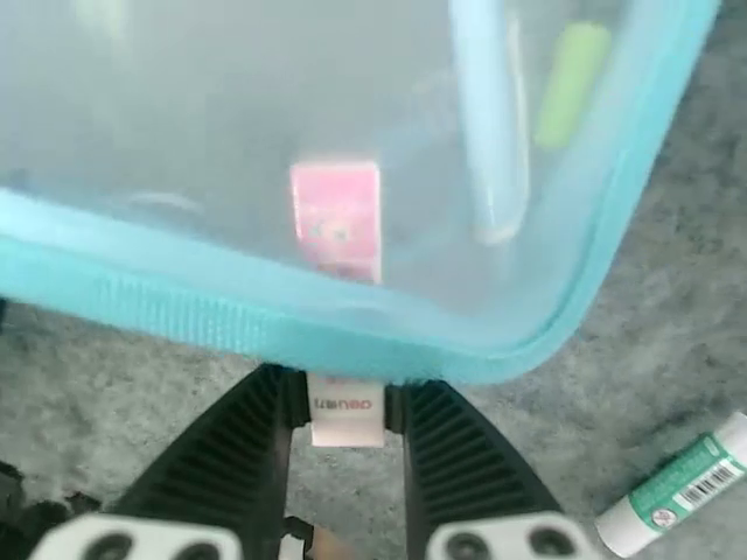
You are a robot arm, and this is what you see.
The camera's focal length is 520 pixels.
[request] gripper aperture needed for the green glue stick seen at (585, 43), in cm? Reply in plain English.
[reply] Side to side, the width of the green glue stick seen at (585, 43) is about 1.3 centimeters.
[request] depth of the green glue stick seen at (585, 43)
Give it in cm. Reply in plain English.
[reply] The distance from the camera to the green glue stick seen at (585, 43) is 15.9 centimeters.
